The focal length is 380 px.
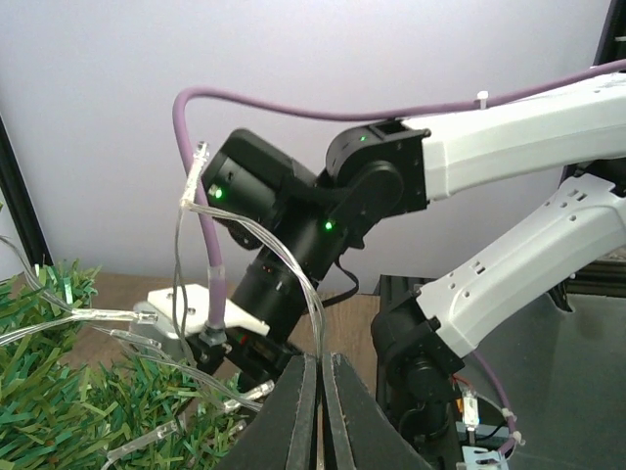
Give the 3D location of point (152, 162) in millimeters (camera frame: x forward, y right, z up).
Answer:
(701, -303, 140)

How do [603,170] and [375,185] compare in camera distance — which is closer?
[375,185]

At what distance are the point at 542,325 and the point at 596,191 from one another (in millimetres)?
334

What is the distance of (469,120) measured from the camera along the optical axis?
0.280 meters

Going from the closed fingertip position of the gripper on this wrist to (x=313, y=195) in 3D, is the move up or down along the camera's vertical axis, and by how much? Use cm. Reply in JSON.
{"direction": "up", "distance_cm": 6.5}

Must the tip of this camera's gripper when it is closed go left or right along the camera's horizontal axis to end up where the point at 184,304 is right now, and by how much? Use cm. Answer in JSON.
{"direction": "left", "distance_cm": 8.0}

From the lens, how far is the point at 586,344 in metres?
0.542

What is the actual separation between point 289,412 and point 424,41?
0.598 m

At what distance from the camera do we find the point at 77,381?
120 millimetres

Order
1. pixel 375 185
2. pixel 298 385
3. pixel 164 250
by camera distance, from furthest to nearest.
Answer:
pixel 164 250 → pixel 375 185 → pixel 298 385

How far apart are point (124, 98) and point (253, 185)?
0.527 m

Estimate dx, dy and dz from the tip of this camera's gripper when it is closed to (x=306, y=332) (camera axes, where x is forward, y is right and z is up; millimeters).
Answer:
(487, -16, -108)

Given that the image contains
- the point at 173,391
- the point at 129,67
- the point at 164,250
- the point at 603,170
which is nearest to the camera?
the point at 173,391

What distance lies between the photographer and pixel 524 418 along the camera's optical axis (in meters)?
0.436

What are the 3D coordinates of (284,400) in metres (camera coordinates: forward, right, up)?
(0.069, -0.006, -0.029)

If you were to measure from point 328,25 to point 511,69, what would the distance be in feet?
0.895

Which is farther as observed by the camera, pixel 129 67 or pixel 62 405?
pixel 129 67

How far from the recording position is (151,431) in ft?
0.556

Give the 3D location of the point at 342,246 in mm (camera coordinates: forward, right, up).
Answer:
(293, 20, -6)

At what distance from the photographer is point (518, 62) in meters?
0.543

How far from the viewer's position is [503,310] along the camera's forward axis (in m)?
0.346

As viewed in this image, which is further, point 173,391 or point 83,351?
point 83,351

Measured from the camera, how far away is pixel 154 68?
2.055 ft

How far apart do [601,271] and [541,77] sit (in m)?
0.401

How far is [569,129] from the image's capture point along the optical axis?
0.915ft

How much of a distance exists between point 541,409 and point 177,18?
737 mm

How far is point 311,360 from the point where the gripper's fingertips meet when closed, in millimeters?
10
